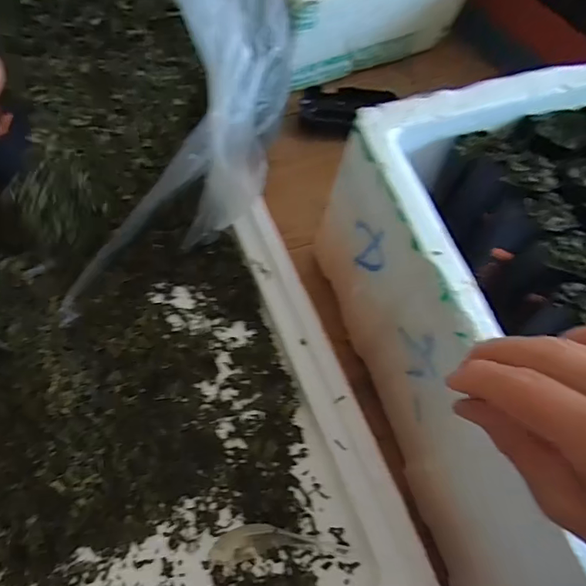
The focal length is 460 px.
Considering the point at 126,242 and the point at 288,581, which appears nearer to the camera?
the point at 288,581

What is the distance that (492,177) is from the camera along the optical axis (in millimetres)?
367

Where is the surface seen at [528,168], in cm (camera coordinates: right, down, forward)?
(15.7, -8.2, 37.1)

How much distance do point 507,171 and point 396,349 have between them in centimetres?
14.2

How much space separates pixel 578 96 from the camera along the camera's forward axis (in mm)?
409

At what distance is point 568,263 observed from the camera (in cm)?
33.9

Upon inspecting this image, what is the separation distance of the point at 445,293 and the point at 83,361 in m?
0.271

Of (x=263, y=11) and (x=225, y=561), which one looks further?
(x=263, y=11)

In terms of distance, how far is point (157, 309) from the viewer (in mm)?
413

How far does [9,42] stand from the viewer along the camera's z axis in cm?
45.0

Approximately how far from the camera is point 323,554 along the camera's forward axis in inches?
13.18

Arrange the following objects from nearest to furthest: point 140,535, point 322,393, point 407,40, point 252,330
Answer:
1. point 140,535
2. point 322,393
3. point 252,330
4. point 407,40

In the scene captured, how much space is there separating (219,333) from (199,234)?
0.093 meters

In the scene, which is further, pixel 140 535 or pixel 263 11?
pixel 263 11

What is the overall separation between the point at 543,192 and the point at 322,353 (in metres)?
0.187

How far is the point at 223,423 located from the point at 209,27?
29.6cm

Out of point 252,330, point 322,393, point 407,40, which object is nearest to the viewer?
point 322,393

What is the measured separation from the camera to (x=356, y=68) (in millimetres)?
618

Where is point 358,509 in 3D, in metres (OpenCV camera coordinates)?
(0.047, 0.165, 0.342)

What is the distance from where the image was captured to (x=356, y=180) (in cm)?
36.9

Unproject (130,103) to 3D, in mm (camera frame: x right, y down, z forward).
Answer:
(-148, -164, 414)

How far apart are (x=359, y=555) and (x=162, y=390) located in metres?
0.200

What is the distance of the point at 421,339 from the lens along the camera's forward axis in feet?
1.111
